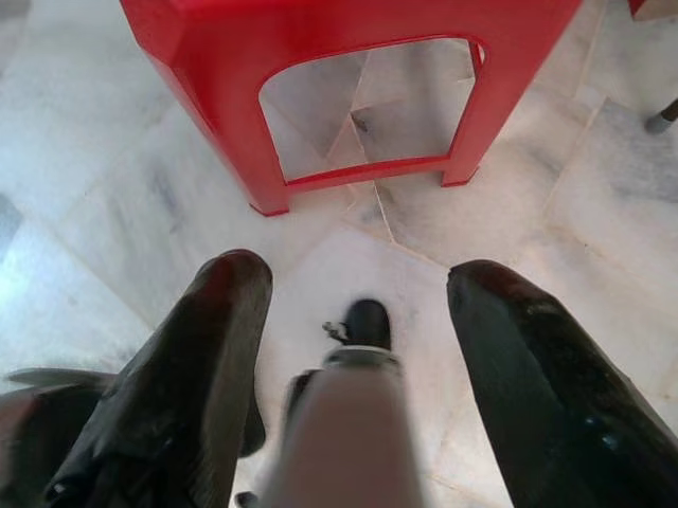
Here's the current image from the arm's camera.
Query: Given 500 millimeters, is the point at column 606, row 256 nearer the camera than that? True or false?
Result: False.
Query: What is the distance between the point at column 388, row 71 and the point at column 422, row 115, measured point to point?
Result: 8.7 centimeters.
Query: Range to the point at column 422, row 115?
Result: 65.5 centimeters.
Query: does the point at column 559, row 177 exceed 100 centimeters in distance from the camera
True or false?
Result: False.
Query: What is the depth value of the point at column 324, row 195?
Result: 65.8 centimeters.
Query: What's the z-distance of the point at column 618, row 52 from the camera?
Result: 65.3 centimeters.
